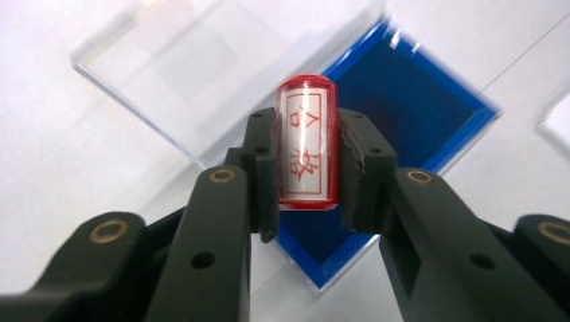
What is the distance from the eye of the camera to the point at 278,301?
0.521 feet

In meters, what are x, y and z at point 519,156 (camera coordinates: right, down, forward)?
(0.132, -0.003, 0.163)

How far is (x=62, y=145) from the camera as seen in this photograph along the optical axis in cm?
19.0

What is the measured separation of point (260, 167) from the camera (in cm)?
8.3

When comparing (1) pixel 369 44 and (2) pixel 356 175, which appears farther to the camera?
(1) pixel 369 44

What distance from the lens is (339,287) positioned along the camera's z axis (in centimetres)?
15.8

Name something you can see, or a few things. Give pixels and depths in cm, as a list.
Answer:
- red seal stamp [305,142]: 10.1 cm

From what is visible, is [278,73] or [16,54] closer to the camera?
[278,73]

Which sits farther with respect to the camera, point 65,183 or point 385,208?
point 65,183

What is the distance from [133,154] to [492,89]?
223 mm

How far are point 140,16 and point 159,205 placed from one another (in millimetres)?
136

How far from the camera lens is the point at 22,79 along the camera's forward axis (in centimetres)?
20.3

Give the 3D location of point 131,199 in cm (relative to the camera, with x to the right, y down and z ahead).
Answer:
(-9.4, 2.3, 17.8)

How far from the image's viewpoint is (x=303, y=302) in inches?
6.21

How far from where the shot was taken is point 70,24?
21.0cm

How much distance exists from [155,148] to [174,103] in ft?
0.102

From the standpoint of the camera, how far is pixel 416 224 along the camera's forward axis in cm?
6.5

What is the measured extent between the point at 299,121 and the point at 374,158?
3.2 centimetres
